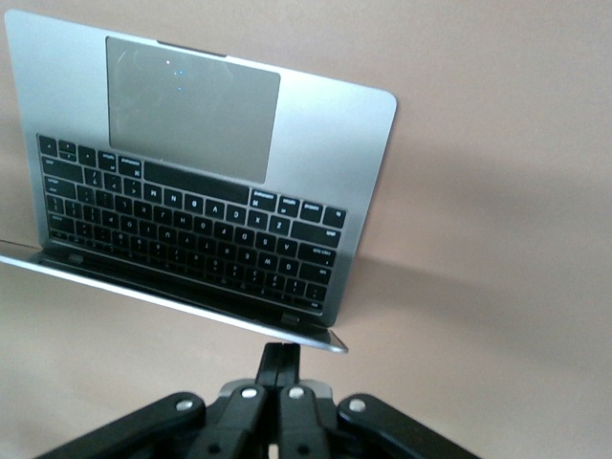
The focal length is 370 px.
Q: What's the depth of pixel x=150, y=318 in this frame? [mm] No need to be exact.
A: 387 mm
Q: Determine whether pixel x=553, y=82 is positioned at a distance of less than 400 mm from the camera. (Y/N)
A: Y
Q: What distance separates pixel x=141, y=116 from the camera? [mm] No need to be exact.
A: 293 mm
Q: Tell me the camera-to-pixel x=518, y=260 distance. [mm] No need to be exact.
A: 294 mm
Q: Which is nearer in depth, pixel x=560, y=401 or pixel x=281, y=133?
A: pixel x=281, y=133
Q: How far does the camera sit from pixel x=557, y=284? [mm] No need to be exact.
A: 297 mm
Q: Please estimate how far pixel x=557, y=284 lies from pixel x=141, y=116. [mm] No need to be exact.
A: 361 mm
